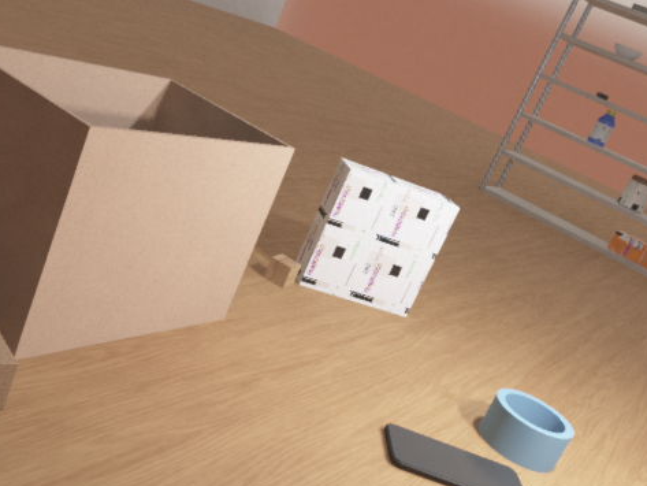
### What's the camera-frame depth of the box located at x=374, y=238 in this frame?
45.7 inches

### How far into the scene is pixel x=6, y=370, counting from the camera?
23.8 inches

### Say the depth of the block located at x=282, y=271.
44.0 inches

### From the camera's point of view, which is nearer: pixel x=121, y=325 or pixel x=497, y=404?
pixel x=121, y=325

